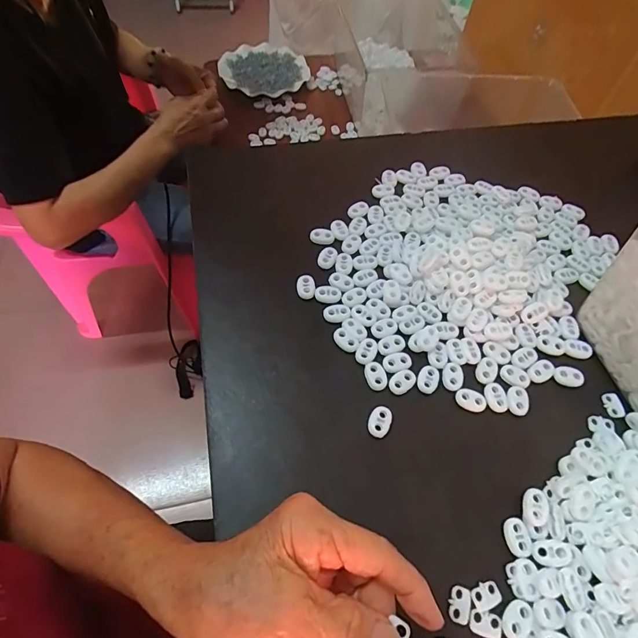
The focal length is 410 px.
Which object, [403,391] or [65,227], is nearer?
[403,391]

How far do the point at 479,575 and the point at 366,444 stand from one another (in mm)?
103

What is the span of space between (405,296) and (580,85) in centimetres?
58.2

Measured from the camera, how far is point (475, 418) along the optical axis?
305mm

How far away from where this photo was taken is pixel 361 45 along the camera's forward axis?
2.977ft

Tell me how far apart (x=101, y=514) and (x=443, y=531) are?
0.213 meters

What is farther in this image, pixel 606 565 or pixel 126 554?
pixel 606 565

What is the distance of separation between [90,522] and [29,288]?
57.92 inches

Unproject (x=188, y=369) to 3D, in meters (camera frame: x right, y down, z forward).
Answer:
(-0.346, 0.134, 1.093)

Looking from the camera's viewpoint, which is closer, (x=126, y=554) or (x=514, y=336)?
(x=126, y=554)

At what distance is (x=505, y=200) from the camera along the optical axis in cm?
41.7

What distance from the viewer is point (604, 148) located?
51.7 cm

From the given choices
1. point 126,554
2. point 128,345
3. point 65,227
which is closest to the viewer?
point 126,554

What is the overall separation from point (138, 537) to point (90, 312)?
3.439 feet

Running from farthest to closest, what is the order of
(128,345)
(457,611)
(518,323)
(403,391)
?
(128,345) > (518,323) > (403,391) > (457,611)

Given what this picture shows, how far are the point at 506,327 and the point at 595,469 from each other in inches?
4.54

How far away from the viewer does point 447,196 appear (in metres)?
0.421

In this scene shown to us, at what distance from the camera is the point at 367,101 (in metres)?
0.778

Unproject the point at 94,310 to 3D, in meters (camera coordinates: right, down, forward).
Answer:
(-0.610, -0.023, 1.122)

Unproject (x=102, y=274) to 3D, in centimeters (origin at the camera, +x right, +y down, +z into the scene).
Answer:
(-52.4, -10.8, 99.8)

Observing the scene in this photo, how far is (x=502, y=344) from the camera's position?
1.100 feet

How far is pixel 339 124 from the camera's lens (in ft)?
2.679

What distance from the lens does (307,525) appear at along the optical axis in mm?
194
